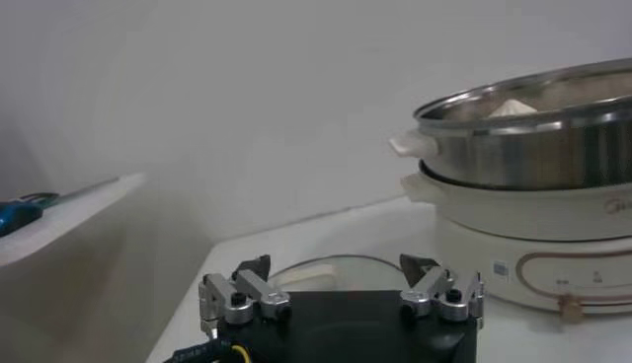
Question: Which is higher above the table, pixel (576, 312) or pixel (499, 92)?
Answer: Pixel (499, 92) is higher.

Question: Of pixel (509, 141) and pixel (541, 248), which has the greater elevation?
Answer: Pixel (509, 141) is higher.

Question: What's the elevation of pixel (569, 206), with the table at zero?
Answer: Its height is 0.127 m.

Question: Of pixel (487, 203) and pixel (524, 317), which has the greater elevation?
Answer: It's pixel (487, 203).

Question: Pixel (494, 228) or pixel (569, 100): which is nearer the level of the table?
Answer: Pixel (494, 228) is lower.

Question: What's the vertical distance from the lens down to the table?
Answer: It's 0.279 m up.

